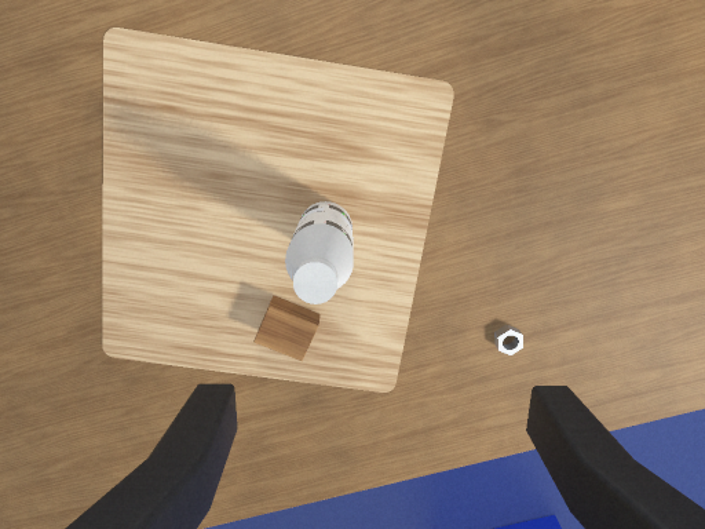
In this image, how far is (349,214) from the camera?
0.490m

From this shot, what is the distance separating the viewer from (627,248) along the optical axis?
1.652 feet

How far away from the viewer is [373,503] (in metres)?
1.600

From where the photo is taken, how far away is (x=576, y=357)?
0.539 meters

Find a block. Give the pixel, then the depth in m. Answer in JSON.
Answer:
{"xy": [288, 328], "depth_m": 0.492}

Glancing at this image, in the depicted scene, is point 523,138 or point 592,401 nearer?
point 523,138

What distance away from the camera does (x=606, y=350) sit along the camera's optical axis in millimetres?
537

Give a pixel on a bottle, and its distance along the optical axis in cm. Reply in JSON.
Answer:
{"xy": [321, 252], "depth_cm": 35.5}

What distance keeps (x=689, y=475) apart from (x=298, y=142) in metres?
1.750

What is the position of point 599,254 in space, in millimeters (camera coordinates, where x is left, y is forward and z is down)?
(-248, 505, -10)

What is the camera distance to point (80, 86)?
0.454 metres

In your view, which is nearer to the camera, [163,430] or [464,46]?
[464,46]

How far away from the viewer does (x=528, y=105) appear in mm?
462

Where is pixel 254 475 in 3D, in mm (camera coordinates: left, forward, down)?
(114, 582, 245)

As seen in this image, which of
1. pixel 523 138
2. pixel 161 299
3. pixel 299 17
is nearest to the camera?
pixel 299 17

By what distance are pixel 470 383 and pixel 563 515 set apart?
138.6 centimetres

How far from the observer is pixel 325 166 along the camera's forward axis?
0.476 m

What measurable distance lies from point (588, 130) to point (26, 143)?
0.524 meters

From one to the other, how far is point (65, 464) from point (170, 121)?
0.411m

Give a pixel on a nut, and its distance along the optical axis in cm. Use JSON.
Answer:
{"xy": [512, 345], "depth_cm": 52.8}
